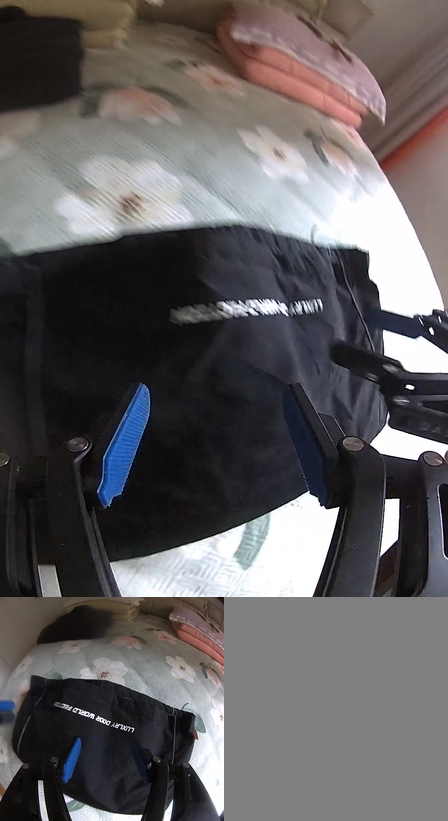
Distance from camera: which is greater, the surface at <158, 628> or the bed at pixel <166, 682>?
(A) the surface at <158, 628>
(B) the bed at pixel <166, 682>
(A)
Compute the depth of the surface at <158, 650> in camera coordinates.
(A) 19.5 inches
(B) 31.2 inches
(A)
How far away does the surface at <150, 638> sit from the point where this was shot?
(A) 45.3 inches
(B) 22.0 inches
(B)
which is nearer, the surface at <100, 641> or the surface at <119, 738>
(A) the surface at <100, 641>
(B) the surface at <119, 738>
(B)
